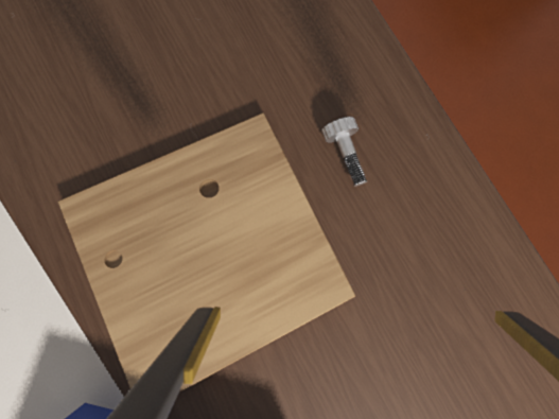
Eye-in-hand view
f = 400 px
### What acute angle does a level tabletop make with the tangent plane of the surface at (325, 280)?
around 0°

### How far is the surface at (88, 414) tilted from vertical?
around 0°

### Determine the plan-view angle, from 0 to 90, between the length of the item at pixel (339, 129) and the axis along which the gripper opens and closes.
around 70°

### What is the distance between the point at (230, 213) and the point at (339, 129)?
around 7 cm

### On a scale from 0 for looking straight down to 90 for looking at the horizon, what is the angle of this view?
around 8°

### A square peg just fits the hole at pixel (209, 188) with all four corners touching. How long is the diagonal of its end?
around 1 cm

